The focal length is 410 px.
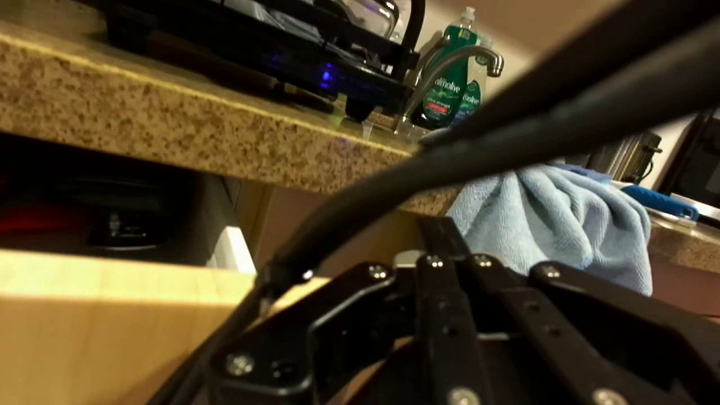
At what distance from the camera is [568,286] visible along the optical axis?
0.113m

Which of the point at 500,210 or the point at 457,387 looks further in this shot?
the point at 500,210

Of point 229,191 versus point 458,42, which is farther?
point 458,42

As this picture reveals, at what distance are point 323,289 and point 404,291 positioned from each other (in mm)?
26

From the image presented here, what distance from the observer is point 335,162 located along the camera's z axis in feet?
0.837

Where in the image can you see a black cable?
(428,168)

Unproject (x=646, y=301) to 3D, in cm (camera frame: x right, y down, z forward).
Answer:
(7.3, 2.5, 10.7)

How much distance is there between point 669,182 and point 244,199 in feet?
4.313

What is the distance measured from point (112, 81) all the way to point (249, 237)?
13.7 cm

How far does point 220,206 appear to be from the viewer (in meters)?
0.289

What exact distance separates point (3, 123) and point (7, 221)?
132 millimetres

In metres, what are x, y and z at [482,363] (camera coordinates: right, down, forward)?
(0.022, 0.030, 0.077)

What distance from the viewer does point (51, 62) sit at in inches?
7.09

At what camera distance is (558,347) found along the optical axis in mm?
82

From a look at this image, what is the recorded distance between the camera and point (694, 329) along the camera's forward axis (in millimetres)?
95

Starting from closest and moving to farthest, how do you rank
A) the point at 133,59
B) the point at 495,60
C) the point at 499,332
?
the point at 499,332 < the point at 133,59 < the point at 495,60

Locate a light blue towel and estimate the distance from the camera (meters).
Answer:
[539,219], 0.315 meters

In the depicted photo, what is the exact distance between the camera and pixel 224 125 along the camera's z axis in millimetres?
219

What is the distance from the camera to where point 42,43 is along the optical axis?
19.1 cm
